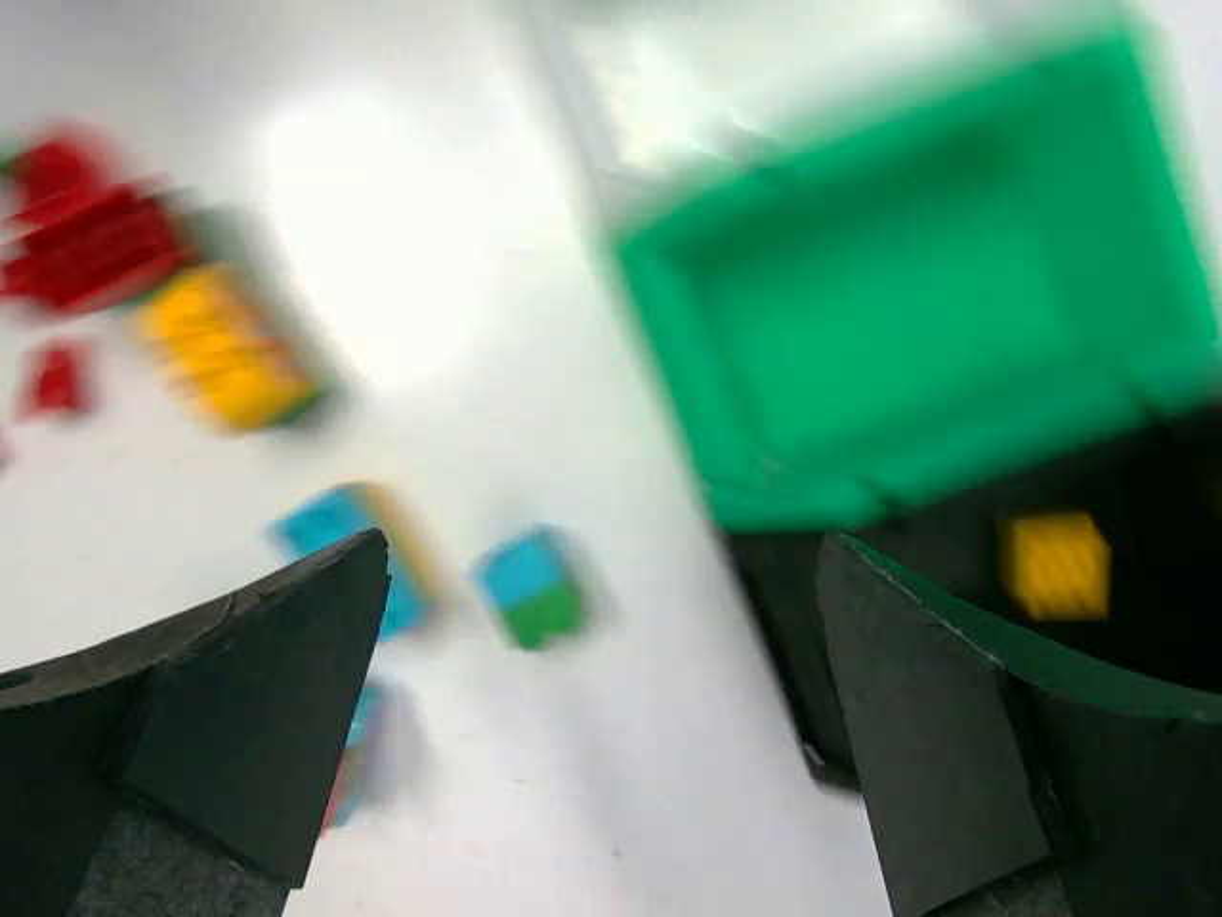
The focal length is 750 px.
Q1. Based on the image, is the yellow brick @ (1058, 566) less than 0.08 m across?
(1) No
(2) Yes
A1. 2

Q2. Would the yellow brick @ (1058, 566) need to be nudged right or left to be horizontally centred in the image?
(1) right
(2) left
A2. 2

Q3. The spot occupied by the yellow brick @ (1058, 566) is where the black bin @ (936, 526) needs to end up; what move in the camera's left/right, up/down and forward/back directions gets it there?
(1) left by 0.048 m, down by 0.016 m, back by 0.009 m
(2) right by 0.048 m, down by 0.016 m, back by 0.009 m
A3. 2

